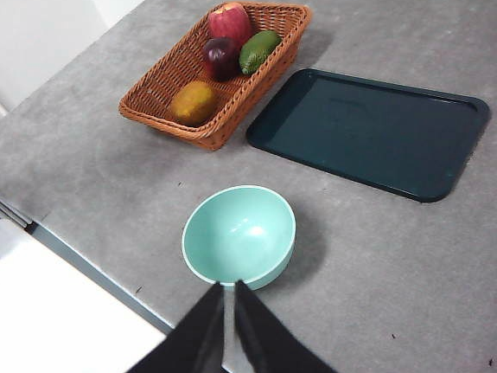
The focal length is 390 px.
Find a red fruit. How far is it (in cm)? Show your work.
Location: (229, 22)
Endpoints: (209, 32), (249, 21)
Size in pixels = √((249 − 209)² + (32 − 21)²) = 41 px
Real size ≈ 6.7 cm
Depth = focal length × real size ÷ size in pixels = 390 × 6.7 ÷ 41 = 63.7 cm
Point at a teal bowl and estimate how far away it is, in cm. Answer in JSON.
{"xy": [238, 236], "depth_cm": 45.3}
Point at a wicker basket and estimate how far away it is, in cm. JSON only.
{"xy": [144, 104], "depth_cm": 61.6}
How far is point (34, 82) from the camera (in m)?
1.472
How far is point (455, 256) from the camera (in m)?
0.375
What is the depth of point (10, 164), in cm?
68.6
